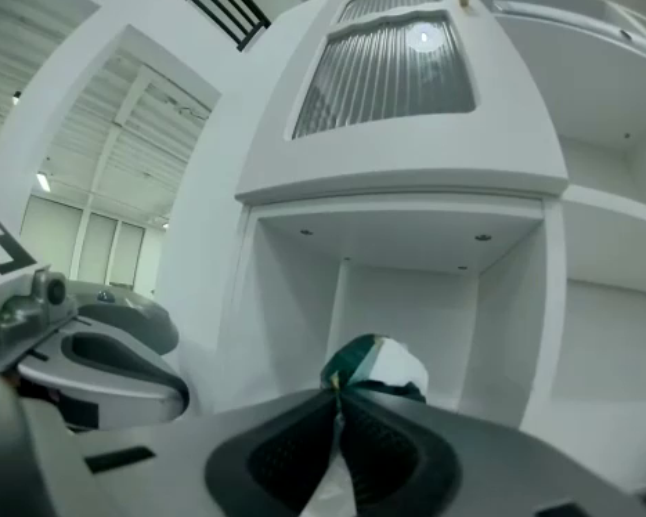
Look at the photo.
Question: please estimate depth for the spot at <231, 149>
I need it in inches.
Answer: 32.8

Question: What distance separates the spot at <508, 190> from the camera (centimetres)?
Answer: 11.3

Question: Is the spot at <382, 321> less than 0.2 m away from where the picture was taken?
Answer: no

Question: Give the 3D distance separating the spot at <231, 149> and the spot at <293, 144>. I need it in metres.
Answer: 0.810

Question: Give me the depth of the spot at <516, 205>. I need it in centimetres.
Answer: 11.2

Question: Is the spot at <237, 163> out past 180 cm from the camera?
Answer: no

